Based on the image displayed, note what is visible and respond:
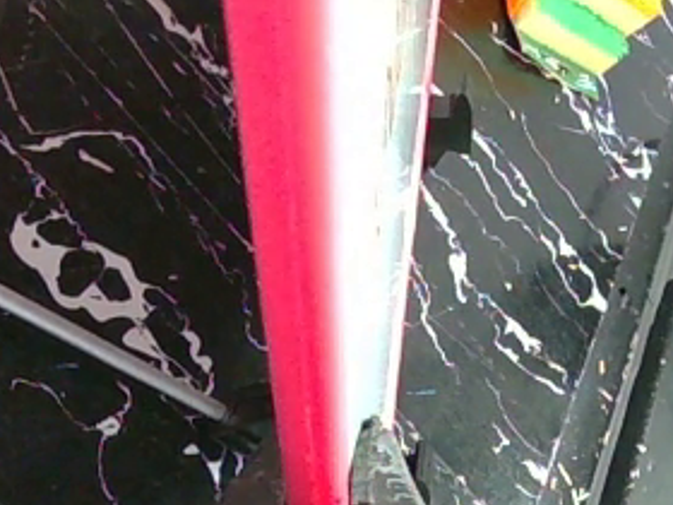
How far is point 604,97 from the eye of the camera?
50.7 centimetres

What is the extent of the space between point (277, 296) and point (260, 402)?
0.683ft

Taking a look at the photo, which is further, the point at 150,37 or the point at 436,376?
the point at 436,376

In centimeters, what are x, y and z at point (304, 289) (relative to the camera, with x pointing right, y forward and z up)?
(-0.2, 7.1, -0.3)

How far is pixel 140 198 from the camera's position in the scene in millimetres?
278

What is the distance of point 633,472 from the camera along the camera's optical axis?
1.294ft

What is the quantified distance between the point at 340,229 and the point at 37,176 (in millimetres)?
206

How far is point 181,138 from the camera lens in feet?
0.974

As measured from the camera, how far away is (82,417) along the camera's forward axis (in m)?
0.239

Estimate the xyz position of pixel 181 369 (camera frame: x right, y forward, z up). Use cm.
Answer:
(-4.4, 26.4, -3.3)

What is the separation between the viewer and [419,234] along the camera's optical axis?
0.359 meters

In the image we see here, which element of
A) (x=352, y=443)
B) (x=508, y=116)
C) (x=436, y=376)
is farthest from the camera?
(x=508, y=116)

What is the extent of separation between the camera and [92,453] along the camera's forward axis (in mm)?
236

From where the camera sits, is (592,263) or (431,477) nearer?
(431,477)

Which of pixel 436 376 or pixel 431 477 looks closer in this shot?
pixel 431 477

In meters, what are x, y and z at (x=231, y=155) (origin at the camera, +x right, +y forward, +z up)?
(-0.034, 0.309, 0.031)

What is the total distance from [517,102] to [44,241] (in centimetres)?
26.2

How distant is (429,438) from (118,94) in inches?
5.99

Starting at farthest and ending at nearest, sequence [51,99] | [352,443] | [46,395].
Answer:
[51,99]
[46,395]
[352,443]

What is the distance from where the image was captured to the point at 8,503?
0.713 feet

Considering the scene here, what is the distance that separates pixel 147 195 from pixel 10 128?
43mm

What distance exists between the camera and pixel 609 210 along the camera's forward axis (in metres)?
0.467

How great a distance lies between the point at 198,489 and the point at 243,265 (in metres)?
0.074
